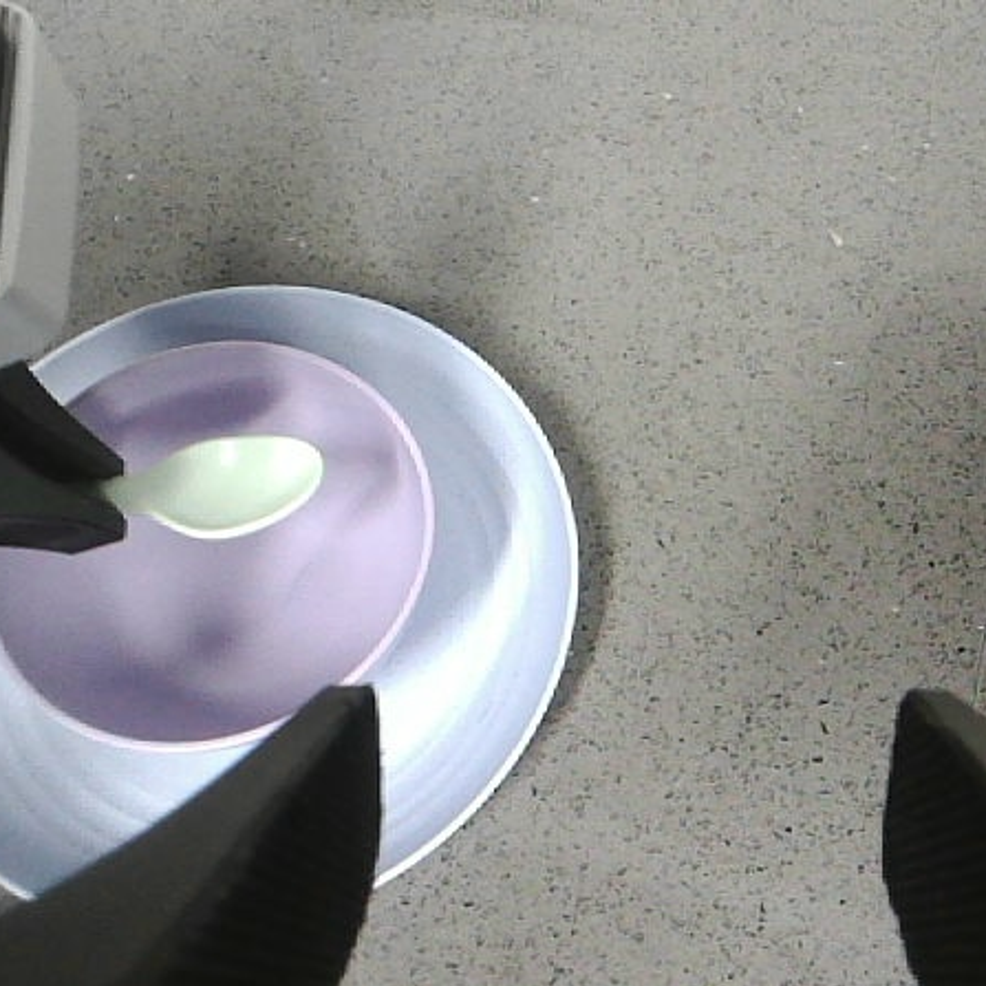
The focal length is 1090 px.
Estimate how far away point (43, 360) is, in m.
0.404
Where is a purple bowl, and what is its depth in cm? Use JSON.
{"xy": [162, 638], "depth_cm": 37.0}
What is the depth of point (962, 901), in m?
0.097
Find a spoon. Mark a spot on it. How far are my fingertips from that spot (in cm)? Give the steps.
Where the fingertips would meet: at (643, 765), depth ≈ 12.0 cm
Spoon: at (226, 486), depth ≈ 34.1 cm
Ahead = object depth - fingertip depth = 34.1 - 12.0 = 22.1 cm
Right of the fingertips ≈ -13.0 cm
Down from the fingertips ≈ -3.2 cm
Distance = √(ahead² + right² + down²) = √(22.1² + (-13.0)² + (-3.2)²) = 25.8 cm
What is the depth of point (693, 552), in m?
0.408
